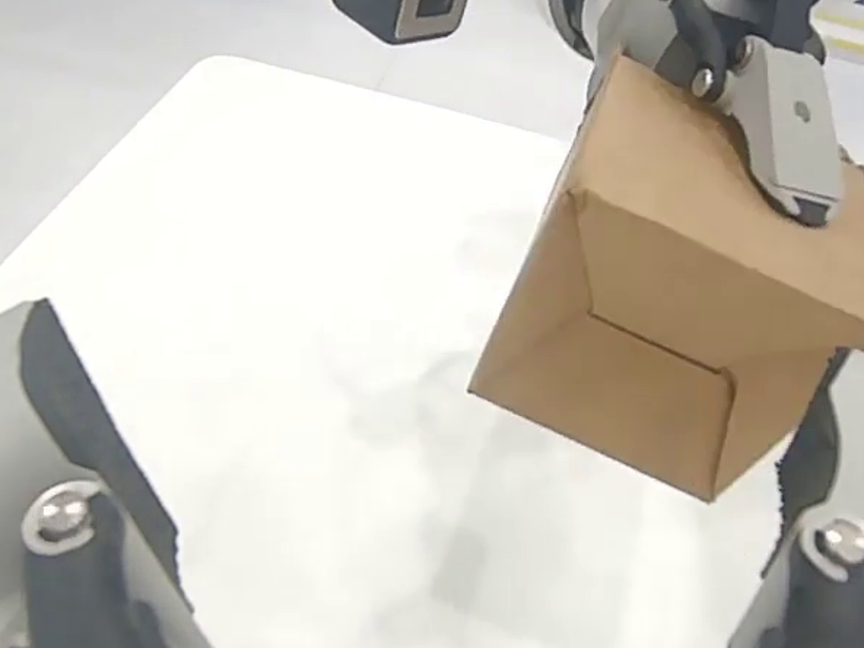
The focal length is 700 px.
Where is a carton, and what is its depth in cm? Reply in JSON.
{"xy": [688, 297], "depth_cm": 16.3}
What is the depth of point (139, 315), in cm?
42.7
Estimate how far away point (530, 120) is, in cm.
195.9
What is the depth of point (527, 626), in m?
0.34
